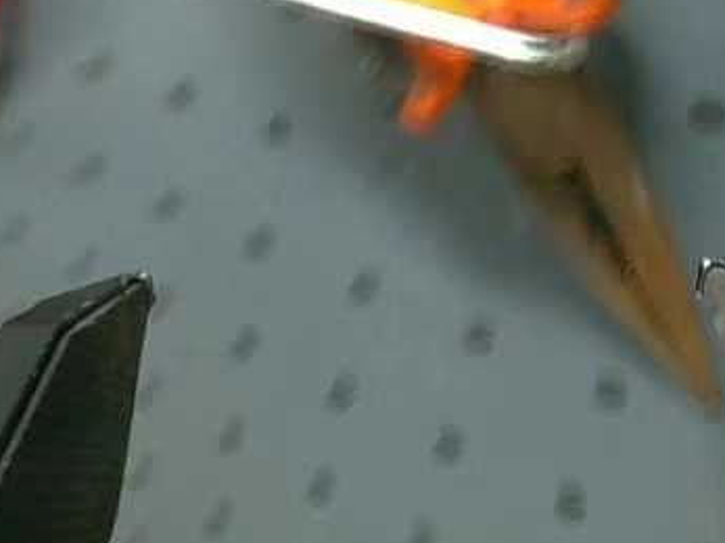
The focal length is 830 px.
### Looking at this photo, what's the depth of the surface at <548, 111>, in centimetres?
10.8 cm

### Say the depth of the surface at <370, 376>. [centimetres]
16.1 cm

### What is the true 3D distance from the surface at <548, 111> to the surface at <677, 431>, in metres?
0.061 m

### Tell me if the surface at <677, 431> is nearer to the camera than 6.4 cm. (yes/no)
No

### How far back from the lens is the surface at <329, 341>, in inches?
6.4 in

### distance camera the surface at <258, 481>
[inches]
7.2 in

